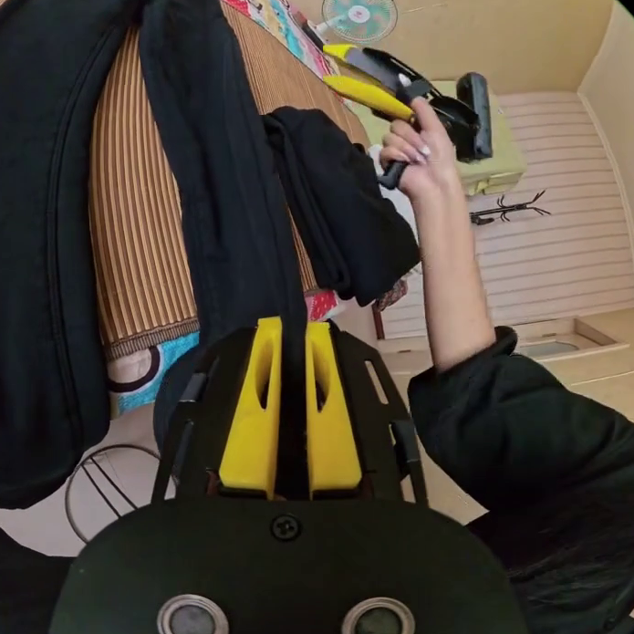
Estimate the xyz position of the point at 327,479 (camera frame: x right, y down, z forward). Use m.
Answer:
(0.003, 0.043, 0.061)

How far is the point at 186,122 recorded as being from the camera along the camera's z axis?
23.2 cm

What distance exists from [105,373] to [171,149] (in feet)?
0.840

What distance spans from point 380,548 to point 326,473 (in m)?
0.025

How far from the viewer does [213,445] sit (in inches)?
2.54

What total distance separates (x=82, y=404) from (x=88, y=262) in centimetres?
12.5

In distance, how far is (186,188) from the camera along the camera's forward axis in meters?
0.248

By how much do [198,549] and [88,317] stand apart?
20.5 centimetres

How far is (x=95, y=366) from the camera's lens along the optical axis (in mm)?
166

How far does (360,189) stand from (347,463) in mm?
501

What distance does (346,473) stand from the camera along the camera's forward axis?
62mm

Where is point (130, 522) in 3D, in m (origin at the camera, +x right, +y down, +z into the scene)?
(-0.042, 0.047, 0.037)

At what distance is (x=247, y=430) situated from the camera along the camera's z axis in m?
0.071

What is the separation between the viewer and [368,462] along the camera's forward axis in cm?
6.5

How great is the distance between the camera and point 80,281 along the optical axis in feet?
0.478

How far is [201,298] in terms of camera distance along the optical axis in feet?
0.817

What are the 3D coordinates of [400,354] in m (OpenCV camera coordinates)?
(0.892, 0.392, 2.674)
